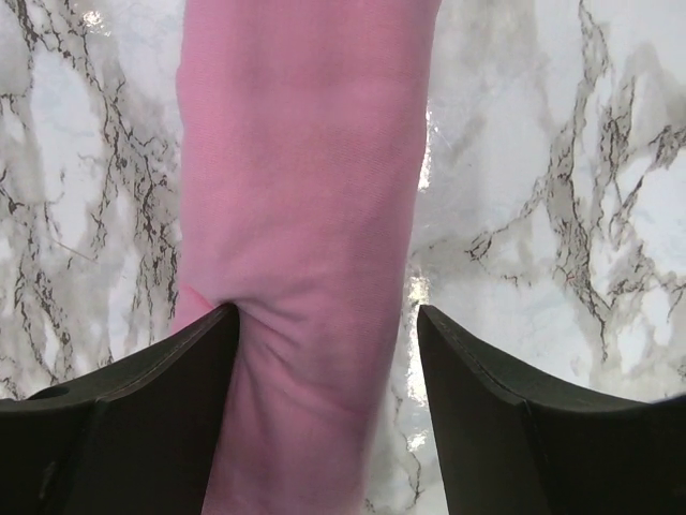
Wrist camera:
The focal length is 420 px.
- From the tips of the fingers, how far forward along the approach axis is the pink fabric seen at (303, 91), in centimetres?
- 3.0 centimetres in the pointing direction.
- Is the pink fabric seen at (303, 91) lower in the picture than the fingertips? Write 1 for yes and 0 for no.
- 0.
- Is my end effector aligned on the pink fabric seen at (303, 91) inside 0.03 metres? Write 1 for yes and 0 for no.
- 0
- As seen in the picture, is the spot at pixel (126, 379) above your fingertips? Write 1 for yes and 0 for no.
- 0.
